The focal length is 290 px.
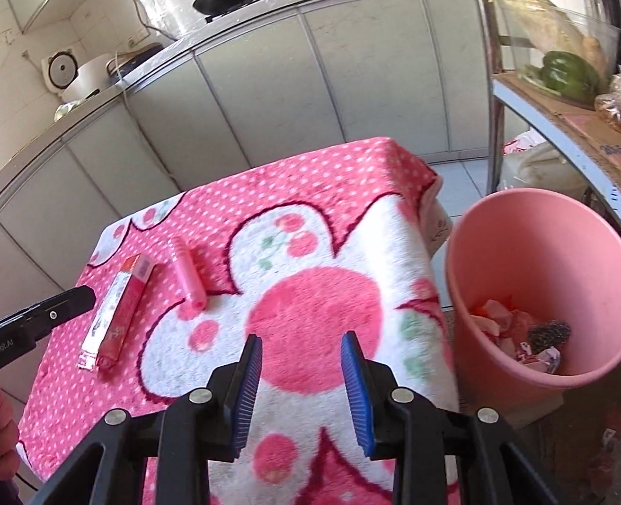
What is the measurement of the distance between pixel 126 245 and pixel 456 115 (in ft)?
3.57

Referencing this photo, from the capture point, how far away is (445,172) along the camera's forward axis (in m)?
1.03

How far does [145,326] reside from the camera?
0.27 meters

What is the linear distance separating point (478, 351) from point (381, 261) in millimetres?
112

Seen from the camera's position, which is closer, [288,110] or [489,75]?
[489,75]

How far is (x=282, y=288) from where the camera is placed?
0.804 feet

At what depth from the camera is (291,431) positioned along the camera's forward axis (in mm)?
157

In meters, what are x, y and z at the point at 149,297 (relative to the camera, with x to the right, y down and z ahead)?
(-0.185, 0.050, 0.298)

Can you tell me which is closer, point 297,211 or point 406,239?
point 406,239

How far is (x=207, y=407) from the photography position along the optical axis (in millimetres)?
70

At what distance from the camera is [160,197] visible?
1.11 metres

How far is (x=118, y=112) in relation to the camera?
88.3cm

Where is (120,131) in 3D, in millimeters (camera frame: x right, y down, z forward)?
(-740, -488, 902)

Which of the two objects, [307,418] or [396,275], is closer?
[307,418]

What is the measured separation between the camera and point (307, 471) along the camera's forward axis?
0.14m

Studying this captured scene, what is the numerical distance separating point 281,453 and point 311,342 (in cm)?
8.1

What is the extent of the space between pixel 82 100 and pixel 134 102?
0.802 ft
